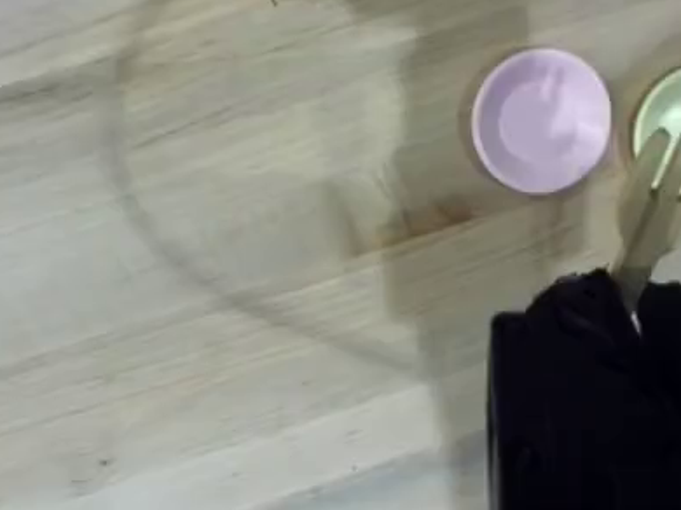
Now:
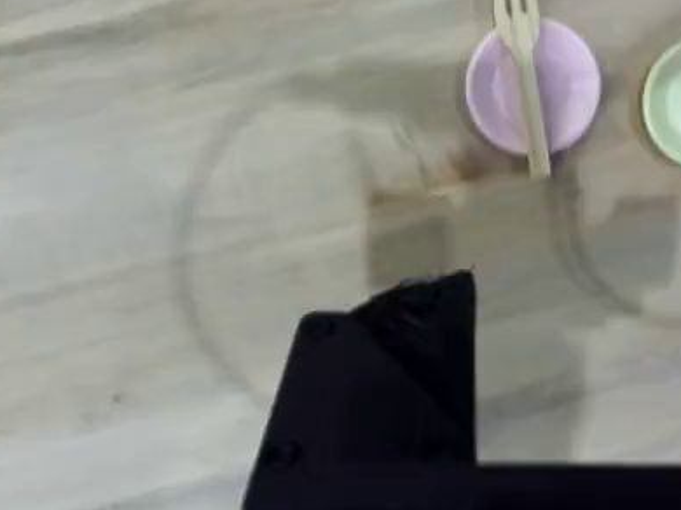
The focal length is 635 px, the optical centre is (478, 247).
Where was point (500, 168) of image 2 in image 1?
[488, 210]
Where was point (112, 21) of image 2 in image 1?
[53, 76]
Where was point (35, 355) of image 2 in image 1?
[12, 427]
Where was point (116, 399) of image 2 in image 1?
[103, 462]
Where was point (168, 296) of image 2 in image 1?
[148, 359]
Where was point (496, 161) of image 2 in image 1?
[487, 203]
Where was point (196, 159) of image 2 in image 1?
[164, 220]
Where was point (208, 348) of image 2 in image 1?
[195, 406]
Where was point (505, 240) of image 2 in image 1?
[495, 280]
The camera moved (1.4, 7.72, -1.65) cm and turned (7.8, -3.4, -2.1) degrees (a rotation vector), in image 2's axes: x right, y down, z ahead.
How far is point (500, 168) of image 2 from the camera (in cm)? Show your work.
Match in image 1: (488, 210)
Lens distortion: small
Corrected for the turn = (488, 210) rotated by (-7.8, 3.4, 2.1) degrees = (526, 298)
Disparity in y = 298 − 168 = 130 px
Pixels from centre = 298 − 247 = 51 px
Depth = (focal length × move down − pixels from centre × move ahead) ÷ disparity = (635 × 7.72 − 51 × (-1.65)) ÷ 130 = (4902.2 − (-84.15)) ÷ 130 = 4986.35 ÷ 130 = 38.4 cm
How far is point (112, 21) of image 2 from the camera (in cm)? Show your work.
Match in image 1: (53, 76)
Lens distortion: small
Corrected for the turn = (53, 76) rotated by (-7.8, 3.4, 2.1) degrees = (121, 157)
Disparity in y = 157 − 21 = 136 px
Pixels from centre = 157 − 247 = -90 px
Depth = (focal length × move down − pixels from centre × move ahead) ÷ disparity = (635 × 7.72 − (-90) × (-1.65)) ÷ 136 = (4902.2 − 148.5) ÷ 136 = 4753.7 ÷ 136 = 35.0 cm
